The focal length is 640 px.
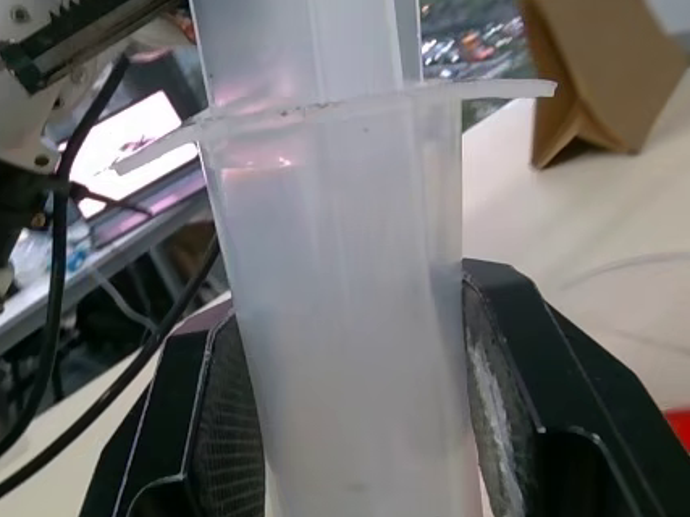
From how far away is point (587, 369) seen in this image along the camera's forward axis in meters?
0.068

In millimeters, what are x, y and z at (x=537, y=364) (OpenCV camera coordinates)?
(20, 11, 69)

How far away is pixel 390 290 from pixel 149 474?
3.8cm

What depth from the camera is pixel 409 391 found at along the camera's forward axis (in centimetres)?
8.8

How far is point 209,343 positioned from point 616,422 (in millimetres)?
47

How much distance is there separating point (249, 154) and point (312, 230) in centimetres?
1.2

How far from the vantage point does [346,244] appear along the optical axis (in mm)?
82

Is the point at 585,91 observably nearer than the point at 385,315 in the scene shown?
No

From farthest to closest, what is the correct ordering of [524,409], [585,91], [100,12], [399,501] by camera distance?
[585,91] > [100,12] > [399,501] > [524,409]

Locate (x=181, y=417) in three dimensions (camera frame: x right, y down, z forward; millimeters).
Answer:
(-18, 17, 68)

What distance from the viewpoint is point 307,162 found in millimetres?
80

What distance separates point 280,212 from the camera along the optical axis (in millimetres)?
82

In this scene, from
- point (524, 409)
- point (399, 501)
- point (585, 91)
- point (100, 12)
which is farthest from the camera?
point (585, 91)

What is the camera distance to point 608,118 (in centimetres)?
56.7

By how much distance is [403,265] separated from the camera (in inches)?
3.28

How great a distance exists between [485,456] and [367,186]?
39 millimetres

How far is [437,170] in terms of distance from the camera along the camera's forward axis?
0.271ft

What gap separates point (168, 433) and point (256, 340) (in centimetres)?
2.3

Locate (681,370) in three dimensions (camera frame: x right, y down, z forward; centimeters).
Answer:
(17.4, 5.8, 34.0)

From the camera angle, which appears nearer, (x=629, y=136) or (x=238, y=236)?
(x=238, y=236)

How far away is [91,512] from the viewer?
2.35 inches

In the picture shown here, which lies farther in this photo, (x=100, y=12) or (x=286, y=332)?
(x=100, y=12)

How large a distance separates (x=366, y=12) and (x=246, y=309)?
41 millimetres
